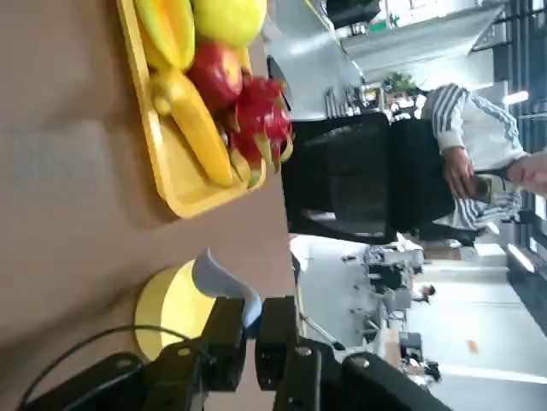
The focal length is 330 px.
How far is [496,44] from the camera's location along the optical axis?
218.58 inches

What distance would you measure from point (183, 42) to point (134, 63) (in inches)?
2.15

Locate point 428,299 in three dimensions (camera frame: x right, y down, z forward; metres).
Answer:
(2.866, 1.694, 6.183)

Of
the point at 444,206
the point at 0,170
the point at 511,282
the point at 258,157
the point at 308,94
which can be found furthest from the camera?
the point at 511,282

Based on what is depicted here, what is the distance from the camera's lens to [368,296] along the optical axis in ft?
19.44

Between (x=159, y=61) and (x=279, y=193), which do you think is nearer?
(x=159, y=61)

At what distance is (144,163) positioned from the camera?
1.169 feet

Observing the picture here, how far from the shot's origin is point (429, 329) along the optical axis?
5836 millimetres

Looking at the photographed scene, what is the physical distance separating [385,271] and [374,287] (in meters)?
0.35

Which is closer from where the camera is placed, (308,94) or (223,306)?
(223,306)

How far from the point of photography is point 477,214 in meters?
1.12

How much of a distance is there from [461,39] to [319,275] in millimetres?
4835

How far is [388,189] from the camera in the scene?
1.17m

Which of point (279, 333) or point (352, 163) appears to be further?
point (352, 163)

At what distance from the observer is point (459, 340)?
18.268 feet

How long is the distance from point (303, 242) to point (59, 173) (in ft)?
8.77

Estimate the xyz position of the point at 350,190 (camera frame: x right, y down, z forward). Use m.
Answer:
(0.273, -0.068, 1.211)

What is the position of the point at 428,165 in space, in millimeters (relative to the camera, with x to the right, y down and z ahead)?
(517, -147, 1118)

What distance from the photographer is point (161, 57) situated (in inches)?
13.30

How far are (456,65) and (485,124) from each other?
575.3 cm

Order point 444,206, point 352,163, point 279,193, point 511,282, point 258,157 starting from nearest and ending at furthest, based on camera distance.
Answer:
point 258,157 < point 279,193 < point 444,206 < point 352,163 < point 511,282

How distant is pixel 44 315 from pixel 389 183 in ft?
3.61

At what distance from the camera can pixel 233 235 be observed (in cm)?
52.0
